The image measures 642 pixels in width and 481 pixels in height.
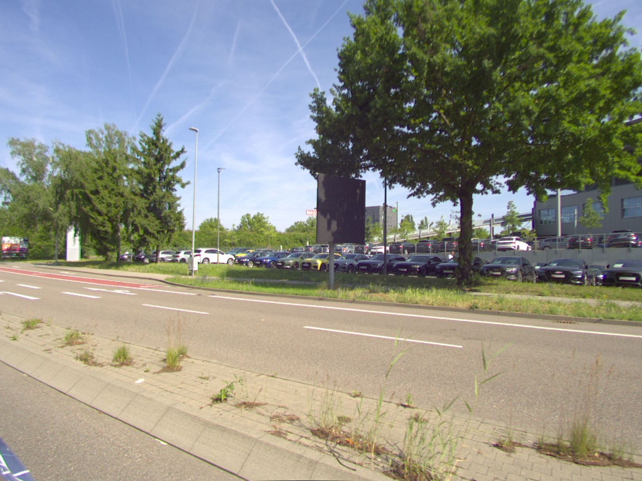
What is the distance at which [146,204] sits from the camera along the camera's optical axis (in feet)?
114

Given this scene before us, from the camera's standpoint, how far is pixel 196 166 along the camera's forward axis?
2800cm

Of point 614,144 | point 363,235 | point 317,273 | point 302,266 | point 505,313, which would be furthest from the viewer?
point 302,266

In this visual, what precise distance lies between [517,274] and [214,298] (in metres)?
14.9

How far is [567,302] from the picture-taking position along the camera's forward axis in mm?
12851

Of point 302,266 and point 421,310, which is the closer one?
point 421,310

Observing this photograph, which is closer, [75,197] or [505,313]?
[505,313]

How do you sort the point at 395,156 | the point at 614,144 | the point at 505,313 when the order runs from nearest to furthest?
the point at 505,313 < the point at 614,144 < the point at 395,156

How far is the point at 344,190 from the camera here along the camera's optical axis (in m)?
16.4

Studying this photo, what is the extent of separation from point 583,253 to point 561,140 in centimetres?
2166

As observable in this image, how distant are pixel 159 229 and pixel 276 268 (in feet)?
42.0

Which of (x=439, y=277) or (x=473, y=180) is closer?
(x=473, y=180)

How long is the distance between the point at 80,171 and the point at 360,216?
37168mm

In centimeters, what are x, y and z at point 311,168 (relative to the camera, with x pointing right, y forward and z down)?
(-43, 1739, -302)

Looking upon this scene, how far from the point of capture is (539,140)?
607 inches

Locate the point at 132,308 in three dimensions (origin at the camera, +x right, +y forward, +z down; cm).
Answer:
(-531, 1110, 185)

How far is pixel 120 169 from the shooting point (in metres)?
40.5

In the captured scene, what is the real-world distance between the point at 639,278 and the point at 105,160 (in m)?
42.3

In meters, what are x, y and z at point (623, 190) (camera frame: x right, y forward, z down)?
(48.70, 66.29, -7.80)

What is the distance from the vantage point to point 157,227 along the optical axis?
3422 centimetres

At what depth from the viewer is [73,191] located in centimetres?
4146

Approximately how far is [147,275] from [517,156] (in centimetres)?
2639

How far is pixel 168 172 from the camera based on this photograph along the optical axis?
1416 inches
